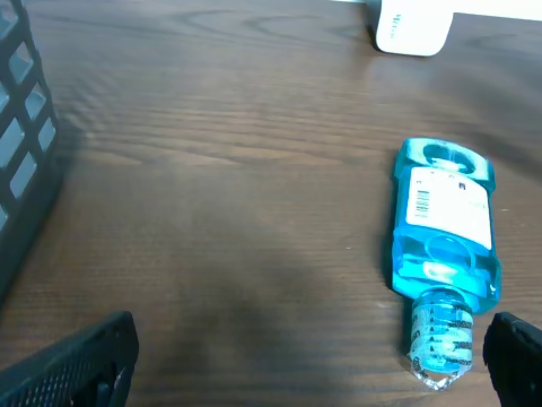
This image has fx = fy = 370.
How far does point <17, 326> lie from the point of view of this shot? Close to 21 cm.
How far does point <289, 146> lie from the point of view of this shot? Close to 31 cm.
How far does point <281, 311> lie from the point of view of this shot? Close to 22 cm.
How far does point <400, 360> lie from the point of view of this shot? Close to 20 cm.
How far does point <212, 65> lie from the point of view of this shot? Close to 38 cm.
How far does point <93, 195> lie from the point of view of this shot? Close to 26 cm.
